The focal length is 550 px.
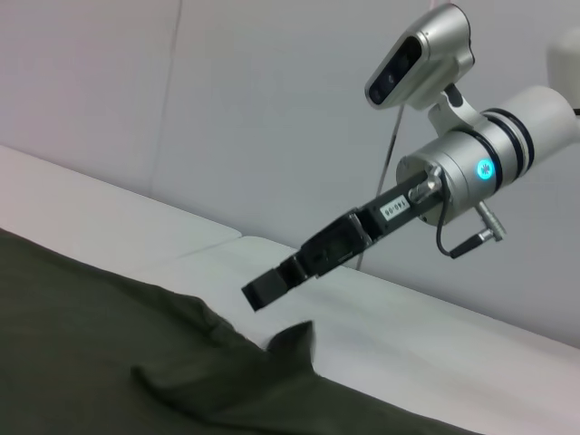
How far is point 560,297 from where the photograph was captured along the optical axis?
722 millimetres

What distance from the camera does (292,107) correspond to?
831 mm

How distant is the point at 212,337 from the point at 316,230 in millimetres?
391

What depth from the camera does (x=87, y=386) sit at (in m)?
0.392

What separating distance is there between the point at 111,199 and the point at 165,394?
54.1 cm

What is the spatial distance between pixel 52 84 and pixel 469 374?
0.837 metres

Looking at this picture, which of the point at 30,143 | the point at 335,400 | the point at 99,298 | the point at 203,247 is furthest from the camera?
the point at 30,143

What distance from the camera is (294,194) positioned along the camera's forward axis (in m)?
0.851

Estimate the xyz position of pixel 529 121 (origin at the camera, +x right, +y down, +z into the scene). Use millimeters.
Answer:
(196, -79, 445)

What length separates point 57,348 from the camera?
16.88 inches

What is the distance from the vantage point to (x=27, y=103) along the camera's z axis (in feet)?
3.332

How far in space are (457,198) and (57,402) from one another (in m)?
0.320

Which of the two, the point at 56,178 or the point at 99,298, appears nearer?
the point at 99,298

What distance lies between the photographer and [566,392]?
56.5 centimetres

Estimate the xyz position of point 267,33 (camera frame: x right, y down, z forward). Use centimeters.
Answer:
(-2.4, -28.2, 83.1)

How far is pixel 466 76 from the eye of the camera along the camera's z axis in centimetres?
72.6

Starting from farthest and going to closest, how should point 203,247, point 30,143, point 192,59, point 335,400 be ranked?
point 30,143
point 192,59
point 203,247
point 335,400

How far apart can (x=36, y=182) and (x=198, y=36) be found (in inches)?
13.44

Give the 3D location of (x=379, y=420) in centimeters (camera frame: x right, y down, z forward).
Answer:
(7.1, 14.9, 41.3)

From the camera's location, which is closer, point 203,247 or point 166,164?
point 203,247

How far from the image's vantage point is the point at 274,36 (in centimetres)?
82.8

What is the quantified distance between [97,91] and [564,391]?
82.3 centimetres
